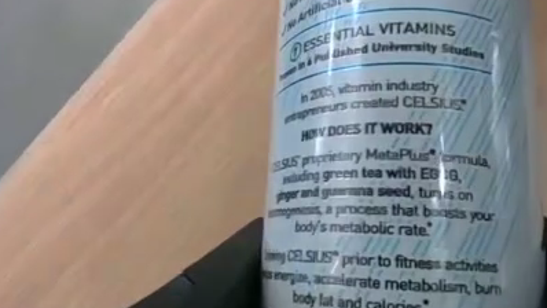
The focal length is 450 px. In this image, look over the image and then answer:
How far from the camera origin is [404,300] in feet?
0.208

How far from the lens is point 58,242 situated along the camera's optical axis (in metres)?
0.133

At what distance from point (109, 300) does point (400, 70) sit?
0.188 ft

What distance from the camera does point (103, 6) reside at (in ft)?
4.335

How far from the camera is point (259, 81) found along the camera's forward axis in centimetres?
13.7

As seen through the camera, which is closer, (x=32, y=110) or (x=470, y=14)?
(x=470, y=14)

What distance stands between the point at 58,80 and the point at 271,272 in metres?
1.362

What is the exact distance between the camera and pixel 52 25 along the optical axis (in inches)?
52.32

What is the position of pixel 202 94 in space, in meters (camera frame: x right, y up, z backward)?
(-0.021, 0.018, -0.138)

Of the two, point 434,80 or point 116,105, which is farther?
point 116,105

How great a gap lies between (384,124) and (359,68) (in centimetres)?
1.1

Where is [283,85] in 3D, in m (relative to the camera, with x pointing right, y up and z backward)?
(0.002, 0.013, -0.086)

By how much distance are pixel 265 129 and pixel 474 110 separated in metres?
0.072

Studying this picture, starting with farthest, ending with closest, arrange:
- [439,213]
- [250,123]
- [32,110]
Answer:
[32,110] → [250,123] → [439,213]

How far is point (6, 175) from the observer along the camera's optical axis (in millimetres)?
142

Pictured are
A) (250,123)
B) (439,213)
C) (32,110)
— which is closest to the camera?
(439,213)

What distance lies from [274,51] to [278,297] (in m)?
0.084

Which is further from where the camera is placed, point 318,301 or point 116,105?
point 116,105

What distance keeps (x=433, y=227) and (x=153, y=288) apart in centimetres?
4.5

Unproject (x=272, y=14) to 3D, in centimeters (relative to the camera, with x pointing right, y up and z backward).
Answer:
(0.0, 4.4, -14.2)

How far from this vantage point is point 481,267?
64mm

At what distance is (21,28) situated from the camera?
1340 mm

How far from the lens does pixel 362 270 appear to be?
67mm
